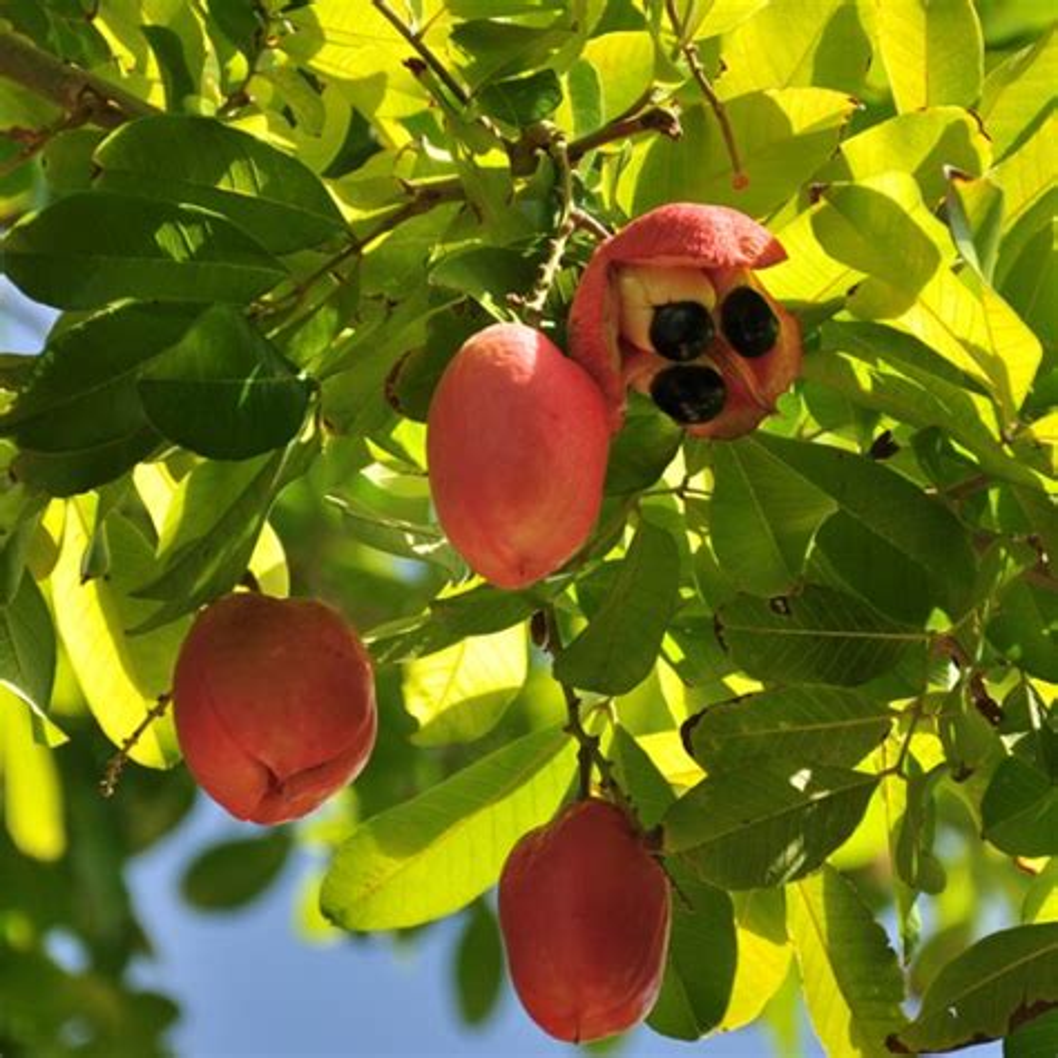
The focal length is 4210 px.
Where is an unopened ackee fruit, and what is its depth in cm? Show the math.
Position in the image: (516, 454)
Edges: (512, 324), (521, 585)
Apparent span = √((521 − 512)² + (585 − 324)²) = 261 px
True span ≈ 7.8 cm
Depth = focal length × true span / apparent span = 4210 × 7.8 / 261 = 125.8 cm
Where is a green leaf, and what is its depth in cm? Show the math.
Position in the image: (108, 637)
Edges: (79, 498), (150, 766)
Apparent span = √((150 − 79)² + (766 − 498)²) = 277 px
True span ≈ 10.7 cm
Depth = focal length × true span / apparent span = 4210 × 10.7 / 277 = 162.6 cm
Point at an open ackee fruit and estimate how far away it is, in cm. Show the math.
Position in the image: (688, 320)
Edges: (621, 231), (762, 418)
Apparent span = √((762 − 621)² + (418 − 231)²) = 234 px
True span ≈ 7.3 cm
Depth = focal length × true span / apparent span = 4210 × 7.3 / 234 = 131.3 cm
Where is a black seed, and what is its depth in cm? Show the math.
Position in the image: (688, 393)
Edges: (650, 389), (726, 398)
Apparent span = √((726 − 650)² + (398 − 389)²) = 77 px
True span ≈ 2.4 cm
Depth = focal length × true span / apparent span = 4210 × 2.4 / 77 = 131.2 cm
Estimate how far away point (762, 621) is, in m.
1.46
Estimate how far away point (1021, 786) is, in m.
1.44
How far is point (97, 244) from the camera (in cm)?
136.2
